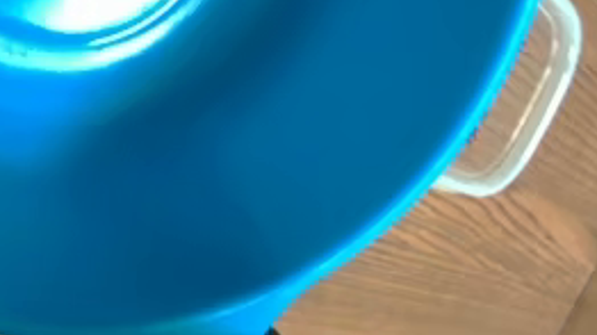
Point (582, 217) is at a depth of 29.5 inches.
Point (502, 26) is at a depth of 3.3 inches.
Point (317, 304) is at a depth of 19.6 inches.
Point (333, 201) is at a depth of 3.4 inches.
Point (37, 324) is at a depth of 2.8 inches.
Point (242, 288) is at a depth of 3.0 inches.
